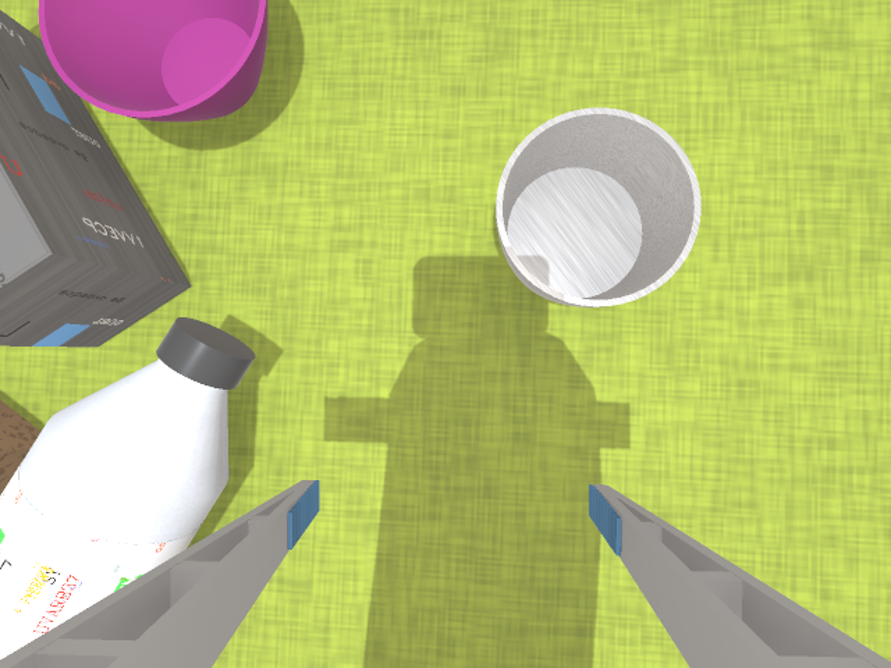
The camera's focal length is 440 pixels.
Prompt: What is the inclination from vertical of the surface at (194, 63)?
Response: About 90 degrees

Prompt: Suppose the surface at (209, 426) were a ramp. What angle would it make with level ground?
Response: About 77 degrees

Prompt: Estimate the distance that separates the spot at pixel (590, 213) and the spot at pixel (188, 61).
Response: About 193 mm

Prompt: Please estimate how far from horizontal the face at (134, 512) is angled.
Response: About 40 degrees

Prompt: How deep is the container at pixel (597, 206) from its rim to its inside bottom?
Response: About 34 mm

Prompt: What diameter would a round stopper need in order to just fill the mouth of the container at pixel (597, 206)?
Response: About 65 mm

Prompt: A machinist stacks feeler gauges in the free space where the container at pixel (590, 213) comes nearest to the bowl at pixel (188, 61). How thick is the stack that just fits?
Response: About 101 mm

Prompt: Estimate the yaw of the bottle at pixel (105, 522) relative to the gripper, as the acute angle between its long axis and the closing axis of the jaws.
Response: About 58 degrees

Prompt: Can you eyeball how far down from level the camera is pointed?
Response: About 86 degrees

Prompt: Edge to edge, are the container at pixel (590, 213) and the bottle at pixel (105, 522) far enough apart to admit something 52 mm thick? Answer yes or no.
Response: Yes

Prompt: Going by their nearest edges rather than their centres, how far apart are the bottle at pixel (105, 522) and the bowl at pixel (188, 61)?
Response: About 74 mm

